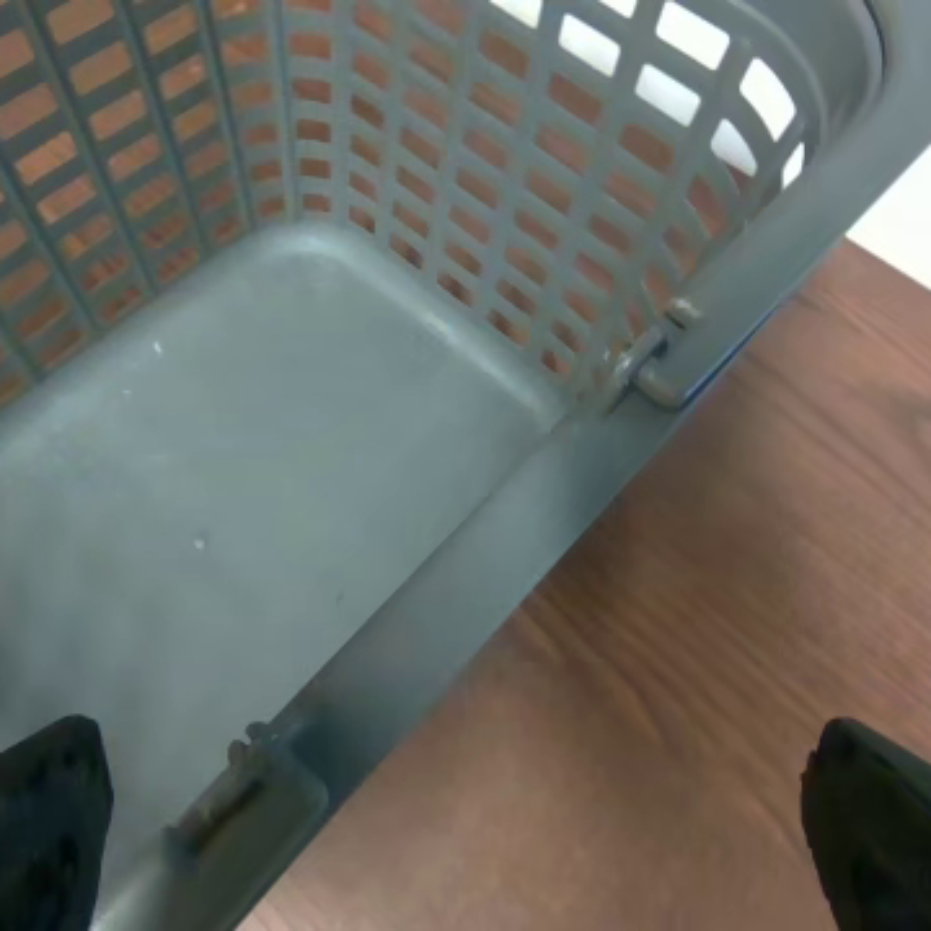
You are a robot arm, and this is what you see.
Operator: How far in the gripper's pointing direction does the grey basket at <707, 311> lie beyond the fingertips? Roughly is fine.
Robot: about 9 cm
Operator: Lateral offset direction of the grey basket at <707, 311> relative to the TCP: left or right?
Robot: right
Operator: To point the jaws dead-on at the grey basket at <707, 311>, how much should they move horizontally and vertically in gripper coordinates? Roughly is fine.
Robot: right 5 cm, then up 3 cm
